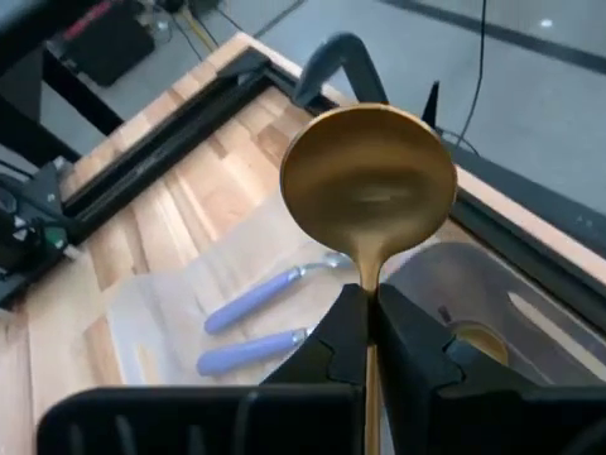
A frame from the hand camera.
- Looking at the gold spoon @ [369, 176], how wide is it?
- ~4.1 centimeters
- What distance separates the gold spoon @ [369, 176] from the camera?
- ~10.8 centimeters
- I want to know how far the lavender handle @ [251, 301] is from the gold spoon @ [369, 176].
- ~25.1 centimeters
